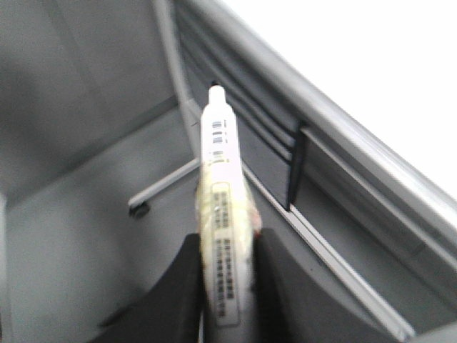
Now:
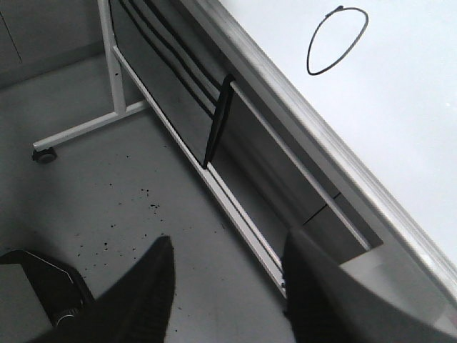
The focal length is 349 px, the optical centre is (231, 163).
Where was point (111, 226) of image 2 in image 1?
hidden
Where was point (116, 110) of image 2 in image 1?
[196, 157]
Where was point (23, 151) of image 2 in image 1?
[121, 209]
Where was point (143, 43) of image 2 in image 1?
hidden
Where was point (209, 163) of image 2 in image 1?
[292, 205]
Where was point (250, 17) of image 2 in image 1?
[315, 67]
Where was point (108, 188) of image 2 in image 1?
hidden
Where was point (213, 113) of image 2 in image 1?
[289, 159]
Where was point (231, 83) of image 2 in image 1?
[302, 129]
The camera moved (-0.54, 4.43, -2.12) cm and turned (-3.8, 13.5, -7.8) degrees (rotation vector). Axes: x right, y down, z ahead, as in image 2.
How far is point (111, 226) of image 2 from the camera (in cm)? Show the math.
Same point in image 1: hidden, so can't triangulate
Depth by eye ≈ 107.2 cm
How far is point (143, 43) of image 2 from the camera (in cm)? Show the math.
Same point in image 1: hidden, so can't triangulate
Depth by eye ≈ 70.0 cm
